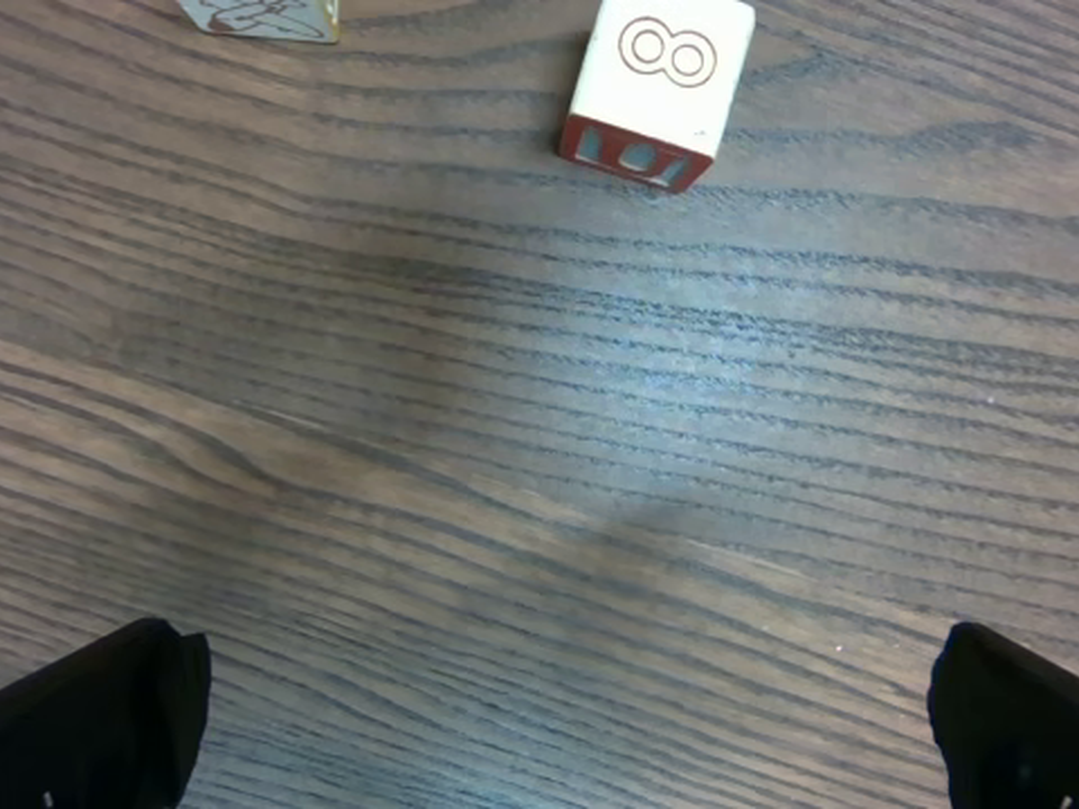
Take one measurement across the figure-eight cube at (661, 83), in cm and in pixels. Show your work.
Actual span: about 3.0 cm
Edges: (582, 60), (731, 104)
Span in pixels = sqrt((731 - 582)^2 + (104 - 60)^2) = 155 px
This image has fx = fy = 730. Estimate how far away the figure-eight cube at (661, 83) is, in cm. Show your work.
Distance = focal length * actual span / span in pixels = 730 * 3.0 / 155 = 14.1 cm
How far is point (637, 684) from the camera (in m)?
0.175
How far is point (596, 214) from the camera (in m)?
0.172
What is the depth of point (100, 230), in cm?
16.5
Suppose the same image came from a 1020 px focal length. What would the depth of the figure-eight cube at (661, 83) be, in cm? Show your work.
Distance = focal length * actual span / span in pixels = 1020 * 3.0 / 155 = 19.7 cm
